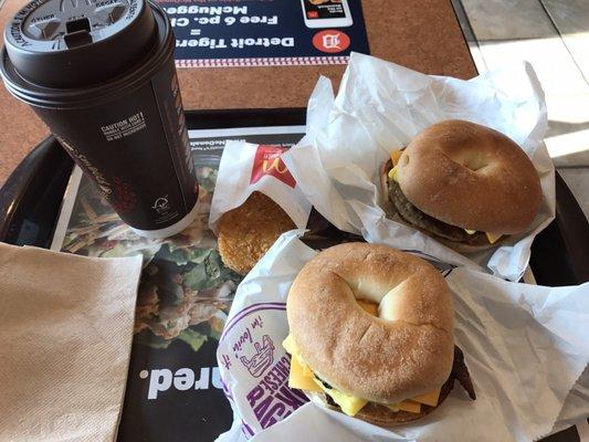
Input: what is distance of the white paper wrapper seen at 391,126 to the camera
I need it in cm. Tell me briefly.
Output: Close to 58.0 centimetres.
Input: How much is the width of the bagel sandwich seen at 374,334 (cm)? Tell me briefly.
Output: About 10.3 centimetres.
